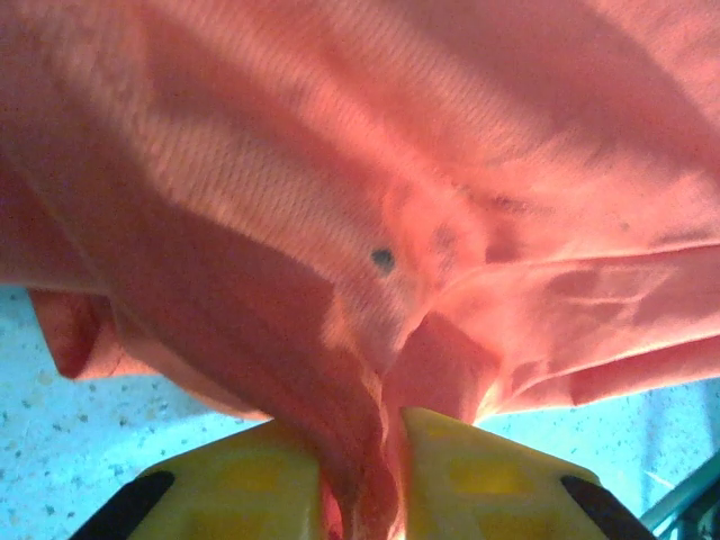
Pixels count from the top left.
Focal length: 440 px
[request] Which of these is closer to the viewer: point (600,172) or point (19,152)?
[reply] Point (19,152), I think.
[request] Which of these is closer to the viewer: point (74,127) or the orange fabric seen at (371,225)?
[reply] Point (74,127), I think.
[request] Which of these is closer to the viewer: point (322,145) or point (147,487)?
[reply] Point (147,487), I think.
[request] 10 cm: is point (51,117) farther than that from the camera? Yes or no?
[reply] no
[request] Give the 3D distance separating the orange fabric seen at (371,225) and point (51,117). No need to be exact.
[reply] I get 7 cm.
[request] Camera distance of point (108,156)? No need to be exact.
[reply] Roughly 8 cm from the viewpoint.
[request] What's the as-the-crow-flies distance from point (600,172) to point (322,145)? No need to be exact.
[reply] About 8 cm apart.
